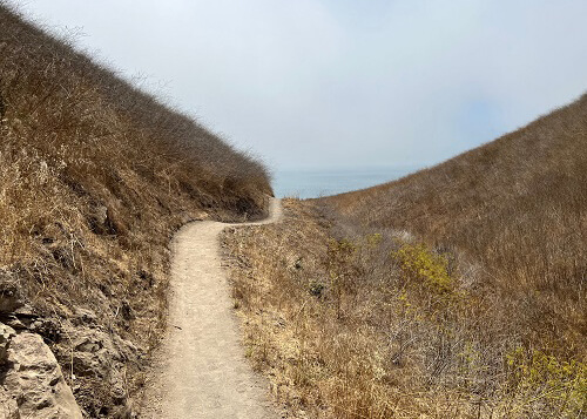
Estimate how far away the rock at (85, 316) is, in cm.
387.1
